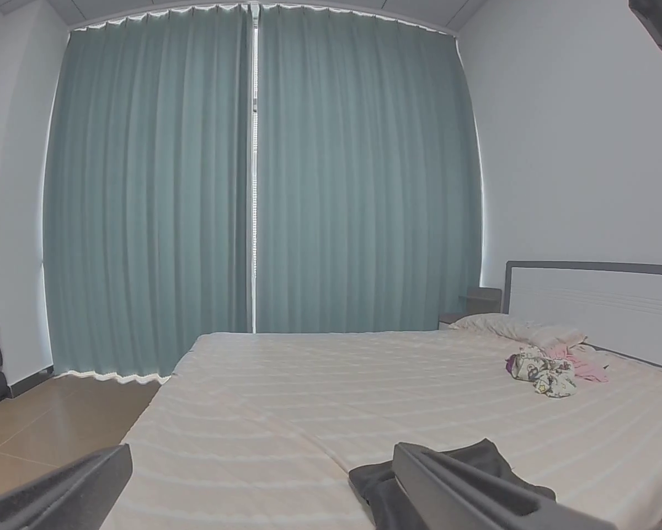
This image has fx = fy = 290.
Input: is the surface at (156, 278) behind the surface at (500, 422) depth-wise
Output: Yes.
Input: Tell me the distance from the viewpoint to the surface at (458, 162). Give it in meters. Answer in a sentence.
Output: The depth is 2.25 metres.
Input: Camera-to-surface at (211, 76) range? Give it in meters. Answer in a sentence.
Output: It's 1.77 metres away.
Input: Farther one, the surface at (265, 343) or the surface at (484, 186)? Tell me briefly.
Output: the surface at (484, 186)
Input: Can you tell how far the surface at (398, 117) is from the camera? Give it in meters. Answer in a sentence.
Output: It's 2.12 metres away.
